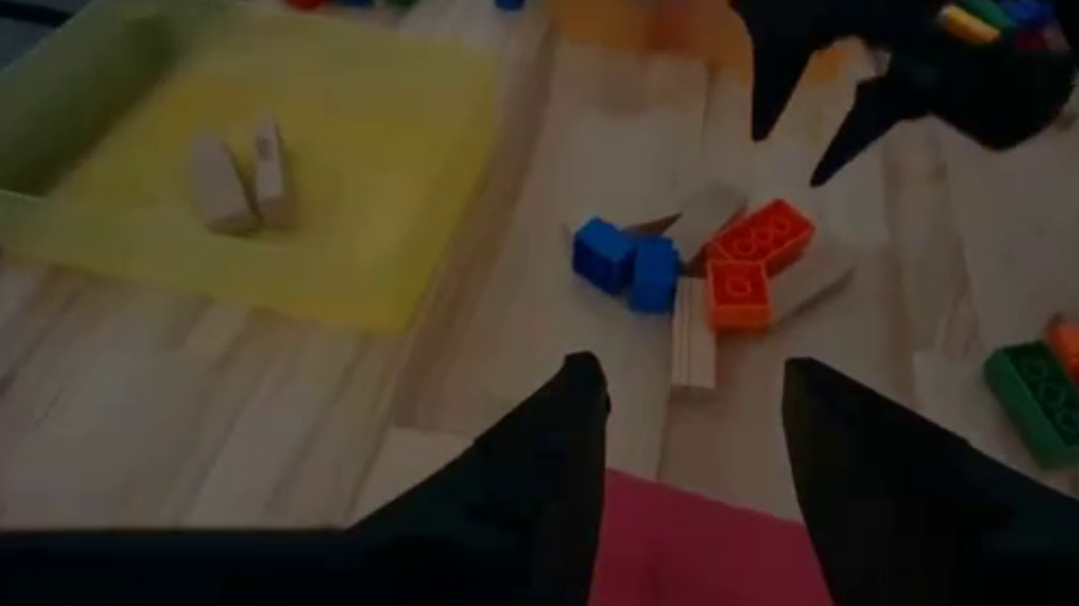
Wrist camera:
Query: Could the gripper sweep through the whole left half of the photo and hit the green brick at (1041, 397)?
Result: No
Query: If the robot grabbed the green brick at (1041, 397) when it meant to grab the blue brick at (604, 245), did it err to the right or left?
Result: Right
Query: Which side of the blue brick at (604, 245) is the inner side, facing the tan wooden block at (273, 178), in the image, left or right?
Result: Left
